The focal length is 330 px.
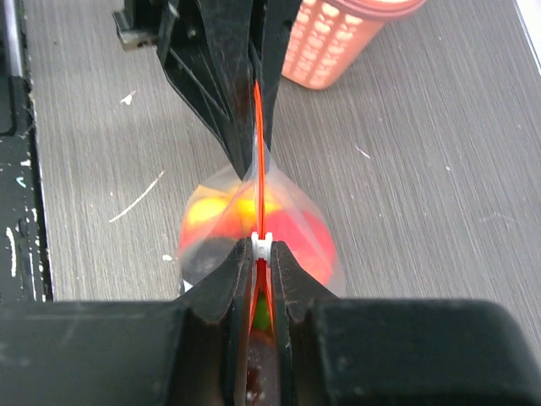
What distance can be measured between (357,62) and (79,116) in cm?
35.9

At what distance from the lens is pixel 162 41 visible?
165 millimetres

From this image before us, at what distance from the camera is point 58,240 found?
342 millimetres

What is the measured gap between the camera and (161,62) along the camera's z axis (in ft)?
0.588

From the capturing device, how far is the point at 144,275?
350mm

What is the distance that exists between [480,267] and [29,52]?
605mm

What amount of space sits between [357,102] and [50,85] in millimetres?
371

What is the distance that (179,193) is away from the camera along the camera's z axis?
14.71 inches

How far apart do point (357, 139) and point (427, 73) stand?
6.24 inches

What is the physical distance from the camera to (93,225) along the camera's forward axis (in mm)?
351

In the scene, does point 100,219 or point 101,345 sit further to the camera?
point 100,219

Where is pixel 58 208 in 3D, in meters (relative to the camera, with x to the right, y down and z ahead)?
(-0.219, 0.002, 0.348)

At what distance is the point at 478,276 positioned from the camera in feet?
1.375

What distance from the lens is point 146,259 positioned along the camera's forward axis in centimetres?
35.4

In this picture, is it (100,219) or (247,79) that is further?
(100,219)

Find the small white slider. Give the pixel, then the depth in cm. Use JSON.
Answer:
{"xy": [262, 245], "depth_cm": 14.1}

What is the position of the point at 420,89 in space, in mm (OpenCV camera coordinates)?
(216, -164, 461)
